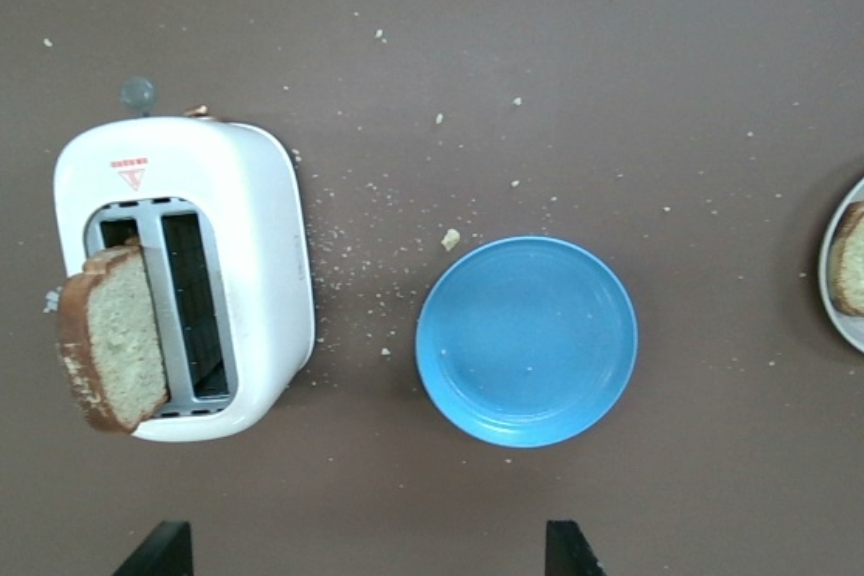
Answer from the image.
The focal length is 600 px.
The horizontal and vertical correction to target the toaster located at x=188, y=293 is 14.5 centimetres to the left and 4.9 centimetres up.
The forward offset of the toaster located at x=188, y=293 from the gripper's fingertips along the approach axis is 25.9 centimetres.
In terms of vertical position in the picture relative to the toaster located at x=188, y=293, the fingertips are further down.
